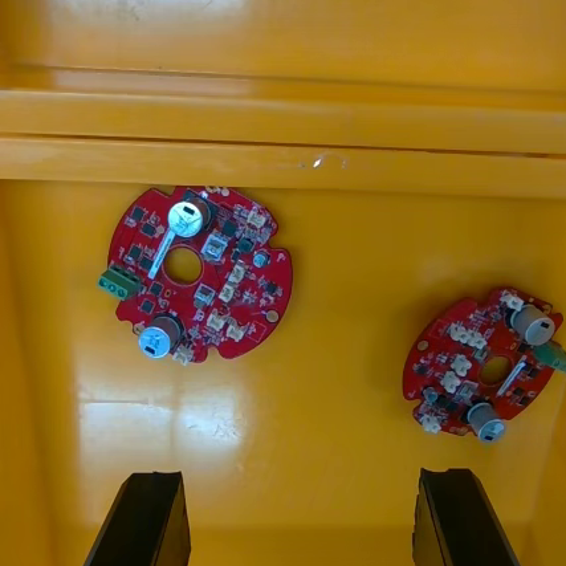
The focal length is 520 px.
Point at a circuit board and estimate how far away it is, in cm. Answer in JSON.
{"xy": [239, 290], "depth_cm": 25.4}
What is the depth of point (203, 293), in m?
0.256
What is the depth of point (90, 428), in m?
0.293
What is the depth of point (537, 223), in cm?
26.4
